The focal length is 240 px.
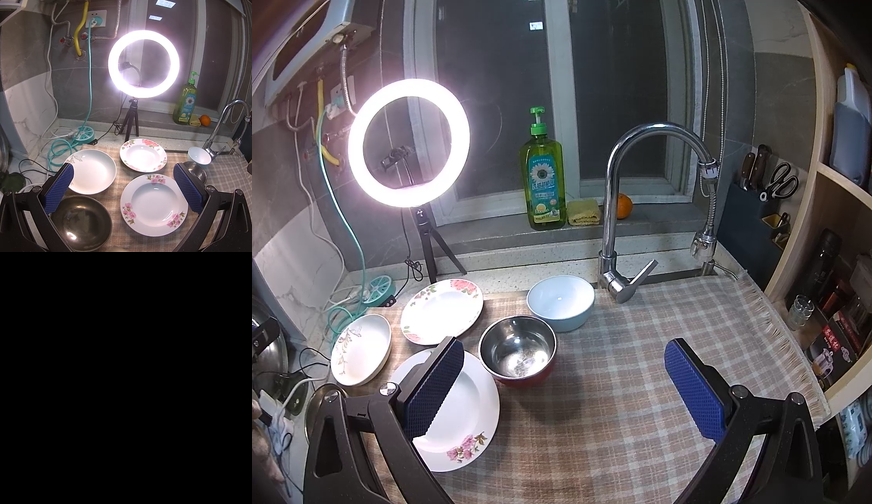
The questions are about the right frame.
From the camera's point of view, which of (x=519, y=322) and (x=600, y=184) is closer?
(x=519, y=322)

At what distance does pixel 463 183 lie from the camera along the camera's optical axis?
60.1 cm

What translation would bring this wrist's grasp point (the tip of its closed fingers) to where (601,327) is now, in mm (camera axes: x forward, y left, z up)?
(270, -65, -61)

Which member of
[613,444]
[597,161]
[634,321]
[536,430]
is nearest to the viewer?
[613,444]

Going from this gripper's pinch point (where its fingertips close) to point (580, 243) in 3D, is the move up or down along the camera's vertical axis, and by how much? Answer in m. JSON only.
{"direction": "up", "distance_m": 0.101}

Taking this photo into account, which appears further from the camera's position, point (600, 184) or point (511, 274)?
point (600, 184)

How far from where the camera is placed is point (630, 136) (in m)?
0.300

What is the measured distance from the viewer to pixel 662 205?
65.1 cm

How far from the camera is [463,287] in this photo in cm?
47.1

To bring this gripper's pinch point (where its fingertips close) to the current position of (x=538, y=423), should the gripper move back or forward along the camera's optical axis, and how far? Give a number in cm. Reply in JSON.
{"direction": "forward", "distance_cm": 14.7}

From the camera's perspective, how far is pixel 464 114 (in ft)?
1.074

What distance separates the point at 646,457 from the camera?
0.223 meters

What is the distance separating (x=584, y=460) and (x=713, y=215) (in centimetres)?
43.1

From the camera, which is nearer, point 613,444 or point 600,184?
point 613,444

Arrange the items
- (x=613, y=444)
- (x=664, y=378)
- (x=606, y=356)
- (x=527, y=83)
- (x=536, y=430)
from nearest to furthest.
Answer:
(x=613, y=444) < (x=536, y=430) < (x=664, y=378) < (x=606, y=356) < (x=527, y=83)

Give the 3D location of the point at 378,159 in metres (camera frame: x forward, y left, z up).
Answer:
(0.351, 0.384, 0.230)

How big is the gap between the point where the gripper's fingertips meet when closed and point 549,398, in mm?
229

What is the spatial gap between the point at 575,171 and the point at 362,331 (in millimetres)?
664

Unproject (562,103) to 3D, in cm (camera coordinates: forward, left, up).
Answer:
(49.1, 0.1, 40.8)

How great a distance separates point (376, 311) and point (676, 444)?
0.645 m

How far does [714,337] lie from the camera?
1.160ft

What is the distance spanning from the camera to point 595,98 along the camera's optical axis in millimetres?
498

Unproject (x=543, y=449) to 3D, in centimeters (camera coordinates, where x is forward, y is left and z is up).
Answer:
(24.5, 2.5, -23.2)

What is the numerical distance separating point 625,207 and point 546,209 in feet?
0.641

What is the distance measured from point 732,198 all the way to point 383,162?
2.805ft

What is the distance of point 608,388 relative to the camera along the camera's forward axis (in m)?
0.310

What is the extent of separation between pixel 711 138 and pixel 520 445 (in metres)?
0.778
